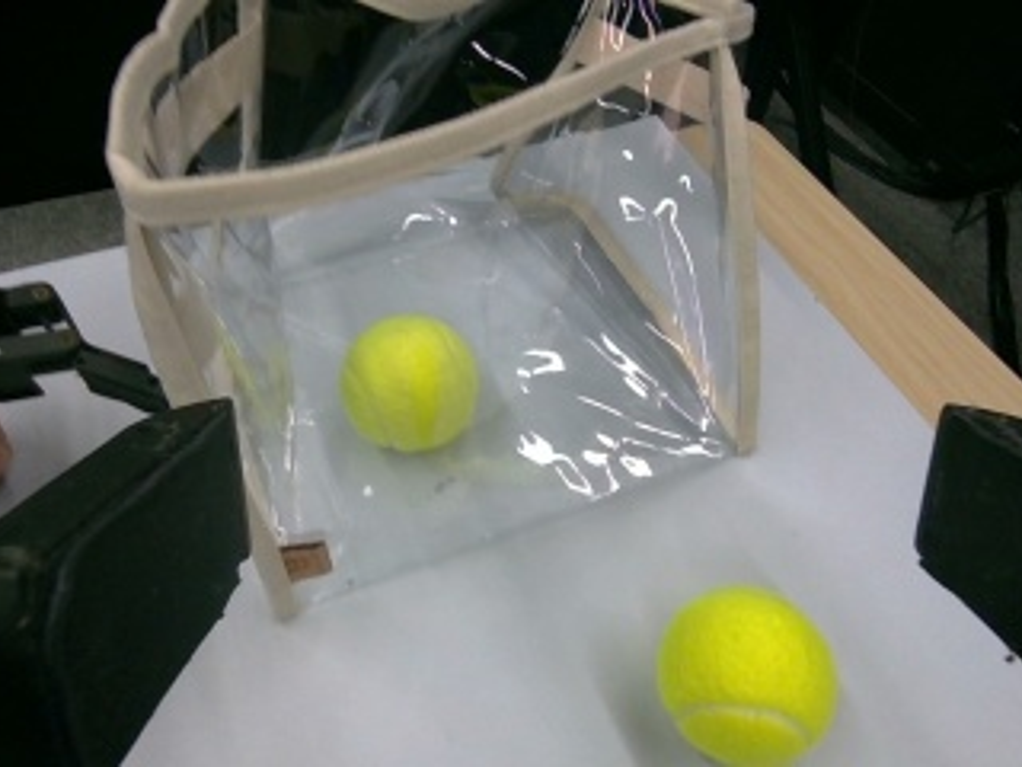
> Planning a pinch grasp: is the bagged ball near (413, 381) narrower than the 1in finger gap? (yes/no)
No.
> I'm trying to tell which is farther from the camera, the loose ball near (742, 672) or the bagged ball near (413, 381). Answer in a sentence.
Of the loose ball near (742, 672) and the bagged ball near (413, 381), the more distant from the viewpoint is the bagged ball.
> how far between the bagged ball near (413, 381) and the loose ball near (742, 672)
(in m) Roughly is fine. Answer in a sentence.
The real-world distance between the bagged ball near (413, 381) and the loose ball near (742, 672) is approximately 0.18m.
